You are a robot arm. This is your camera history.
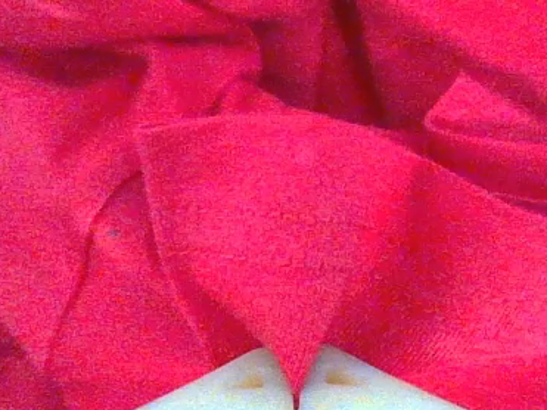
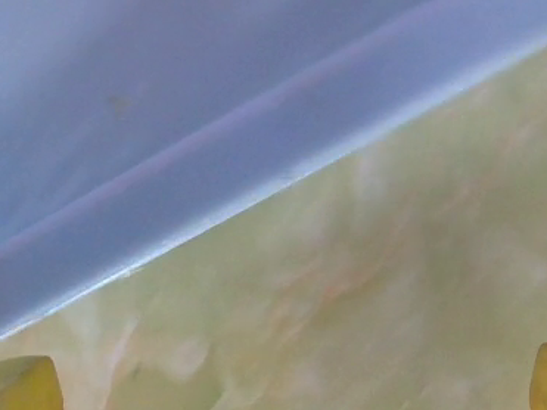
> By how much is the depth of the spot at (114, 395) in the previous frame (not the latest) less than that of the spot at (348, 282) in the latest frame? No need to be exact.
3 cm
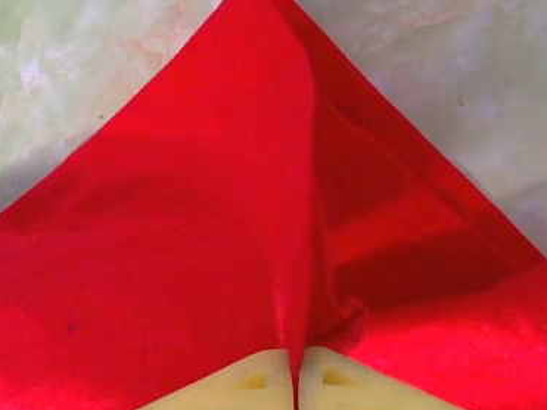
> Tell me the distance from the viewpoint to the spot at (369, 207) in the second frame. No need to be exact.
about 15 cm
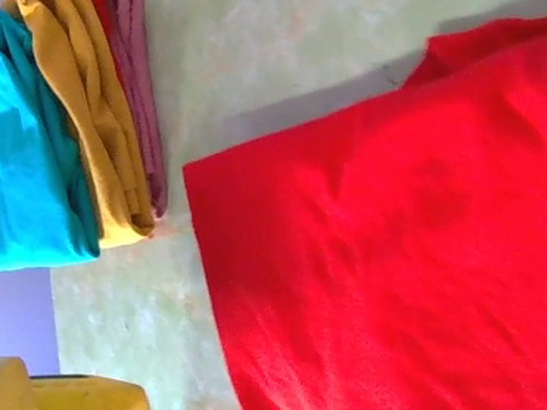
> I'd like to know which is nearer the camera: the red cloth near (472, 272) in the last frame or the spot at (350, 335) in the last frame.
the red cloth near (472, 272) in the last frame
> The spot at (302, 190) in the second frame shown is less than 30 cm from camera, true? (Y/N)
Y
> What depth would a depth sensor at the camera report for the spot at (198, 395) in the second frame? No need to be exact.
about 16 cm
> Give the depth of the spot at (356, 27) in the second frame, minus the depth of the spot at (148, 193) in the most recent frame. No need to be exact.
-26 cm
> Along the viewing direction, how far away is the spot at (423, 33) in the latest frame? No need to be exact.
about 24 cm
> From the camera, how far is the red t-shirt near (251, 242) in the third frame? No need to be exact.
about 19 cm
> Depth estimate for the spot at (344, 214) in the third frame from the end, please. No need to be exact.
about 15 cm
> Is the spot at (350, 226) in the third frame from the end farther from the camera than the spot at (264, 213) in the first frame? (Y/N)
Y
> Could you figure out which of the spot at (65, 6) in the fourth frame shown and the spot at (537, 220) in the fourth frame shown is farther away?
the spot at (65, 6) in the fourth frame shown
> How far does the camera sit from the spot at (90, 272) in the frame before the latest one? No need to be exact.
about 20 cm
